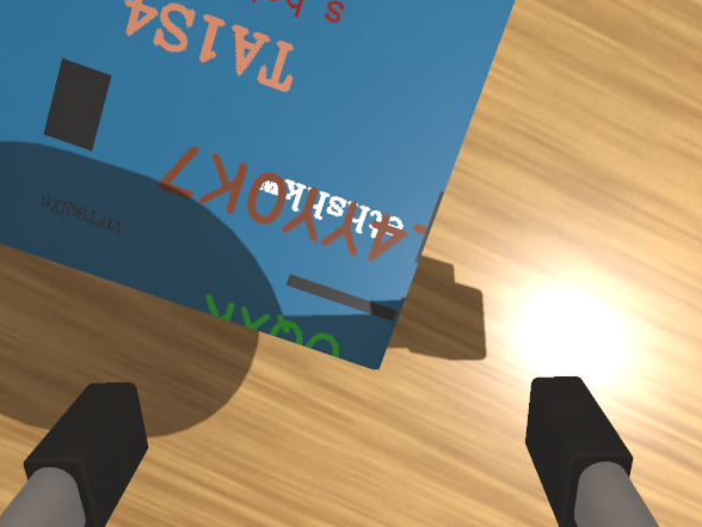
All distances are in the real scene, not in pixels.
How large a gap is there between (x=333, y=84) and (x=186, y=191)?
1.58 inches

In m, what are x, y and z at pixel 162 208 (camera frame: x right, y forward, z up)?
(-0.042, 0.122, 0.012)

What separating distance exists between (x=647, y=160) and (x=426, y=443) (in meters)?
0.10

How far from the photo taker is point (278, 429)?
0.15 meters

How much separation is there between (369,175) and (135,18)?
6.0 centimetres

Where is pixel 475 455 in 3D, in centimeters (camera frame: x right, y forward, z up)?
(3.5, 15.3, -5.4)

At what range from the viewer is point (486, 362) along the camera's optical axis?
0.15 m

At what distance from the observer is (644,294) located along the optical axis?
144 mm

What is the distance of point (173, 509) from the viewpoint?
0.16m

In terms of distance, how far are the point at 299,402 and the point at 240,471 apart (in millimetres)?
27

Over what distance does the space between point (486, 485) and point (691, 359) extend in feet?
0.22

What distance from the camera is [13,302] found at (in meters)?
0.15

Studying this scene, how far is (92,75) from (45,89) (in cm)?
1.1

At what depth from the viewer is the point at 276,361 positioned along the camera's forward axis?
15.0 cm

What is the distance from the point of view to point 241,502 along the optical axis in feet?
0.52

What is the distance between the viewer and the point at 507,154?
139 millimetres

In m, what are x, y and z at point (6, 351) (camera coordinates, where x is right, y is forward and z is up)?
(-0.096, 0.153, -0.025)

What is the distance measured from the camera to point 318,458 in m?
0.15
